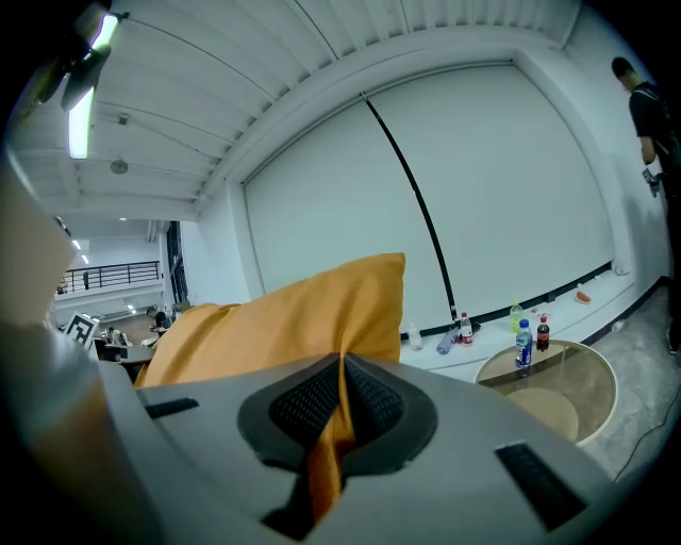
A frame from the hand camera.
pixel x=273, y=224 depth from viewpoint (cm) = 159
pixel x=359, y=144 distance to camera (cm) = 113
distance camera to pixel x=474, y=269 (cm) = 89
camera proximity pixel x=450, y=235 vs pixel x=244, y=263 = pixel x=450, y=235
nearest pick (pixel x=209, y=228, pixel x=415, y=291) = pixel x=415, y=291
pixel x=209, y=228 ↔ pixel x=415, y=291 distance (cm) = 275
